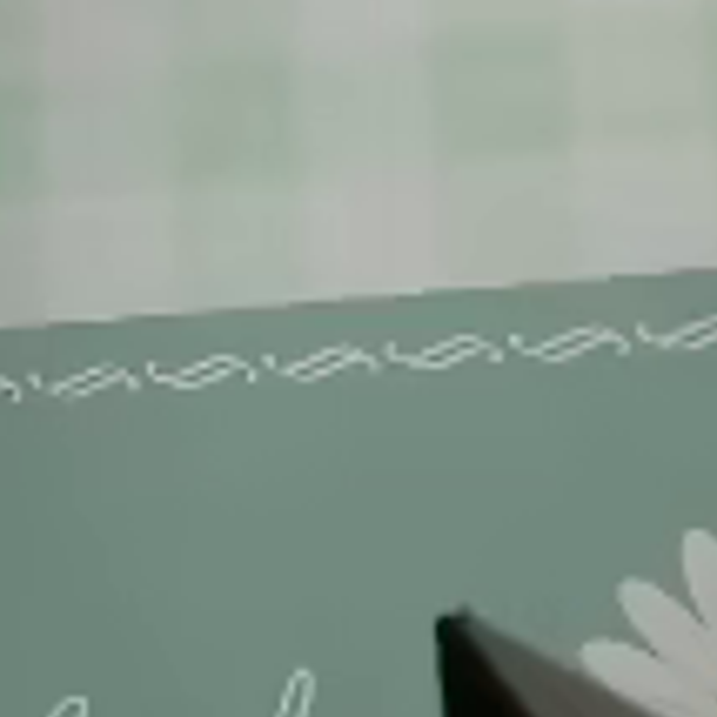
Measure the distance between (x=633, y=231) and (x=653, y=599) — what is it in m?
0.11

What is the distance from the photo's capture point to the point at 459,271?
0.47 meters

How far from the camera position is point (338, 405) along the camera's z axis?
18.29 inches

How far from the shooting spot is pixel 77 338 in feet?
1.54

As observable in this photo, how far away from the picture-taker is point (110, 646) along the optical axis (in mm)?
449

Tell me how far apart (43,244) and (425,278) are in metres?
0.12

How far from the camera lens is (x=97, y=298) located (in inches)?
18.58

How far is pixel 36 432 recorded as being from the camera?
464 mm

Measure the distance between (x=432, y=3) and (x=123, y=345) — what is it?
0.473ft

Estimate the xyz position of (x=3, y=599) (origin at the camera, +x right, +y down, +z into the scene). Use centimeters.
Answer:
(-10.6, 7.3, 45.3)

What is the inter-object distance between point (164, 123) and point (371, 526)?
0.14 metres

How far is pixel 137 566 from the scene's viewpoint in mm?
455

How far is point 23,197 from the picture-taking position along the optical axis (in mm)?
478

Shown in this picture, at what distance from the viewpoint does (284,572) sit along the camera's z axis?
45.4 cm

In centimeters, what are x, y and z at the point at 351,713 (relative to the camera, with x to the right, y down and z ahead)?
(-0.2, 10.2, 44.3)

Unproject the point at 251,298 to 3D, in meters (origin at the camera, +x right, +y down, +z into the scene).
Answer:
(-0.033, -0.019, 0.471)

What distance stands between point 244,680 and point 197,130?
17.0cm

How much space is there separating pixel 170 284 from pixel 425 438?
0.09 metres
